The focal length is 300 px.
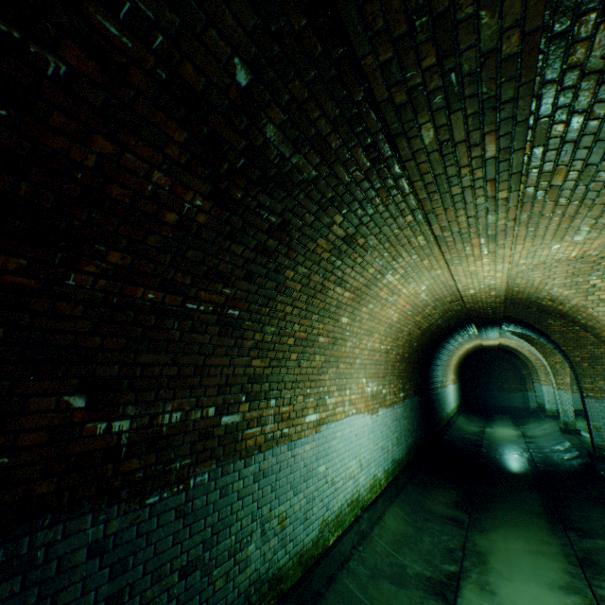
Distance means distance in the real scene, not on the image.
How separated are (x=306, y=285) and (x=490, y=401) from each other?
25.4 metres

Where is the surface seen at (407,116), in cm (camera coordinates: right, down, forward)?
(68, -120, 195)

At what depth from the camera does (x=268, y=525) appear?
3312 mm

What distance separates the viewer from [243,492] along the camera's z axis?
304 centimetres

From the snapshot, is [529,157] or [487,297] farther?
[487,297]

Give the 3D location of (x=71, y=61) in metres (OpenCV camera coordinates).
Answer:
(-0.98, -1.02, 1.29)

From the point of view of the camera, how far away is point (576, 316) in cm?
623

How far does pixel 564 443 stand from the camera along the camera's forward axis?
11.6 meters

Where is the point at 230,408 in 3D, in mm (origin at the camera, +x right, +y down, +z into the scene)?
(-709, 1043, 2967)

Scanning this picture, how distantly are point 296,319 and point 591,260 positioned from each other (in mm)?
4774

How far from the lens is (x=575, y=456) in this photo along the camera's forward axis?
9.98 meters

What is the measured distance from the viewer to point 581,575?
4.77m

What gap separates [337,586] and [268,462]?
2087mm

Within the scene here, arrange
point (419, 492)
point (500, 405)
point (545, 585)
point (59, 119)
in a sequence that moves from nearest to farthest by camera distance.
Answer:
1. point (59, 119)
2. point (545, 585)
3. point (419, 492)
4. point (500, 405)

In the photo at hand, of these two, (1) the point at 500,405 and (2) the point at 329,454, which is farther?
(1) the point at 500,405

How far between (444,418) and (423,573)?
1140cm

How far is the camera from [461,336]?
43.8 ft

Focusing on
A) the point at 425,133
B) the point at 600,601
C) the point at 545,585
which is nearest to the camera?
the point at 425,133

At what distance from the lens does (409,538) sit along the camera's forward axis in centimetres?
540

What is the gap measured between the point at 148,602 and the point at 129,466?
100 centimetres

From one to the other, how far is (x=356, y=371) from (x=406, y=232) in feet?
9.69

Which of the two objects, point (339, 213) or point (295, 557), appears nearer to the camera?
point (339, 213)

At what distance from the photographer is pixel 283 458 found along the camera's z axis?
3.64m
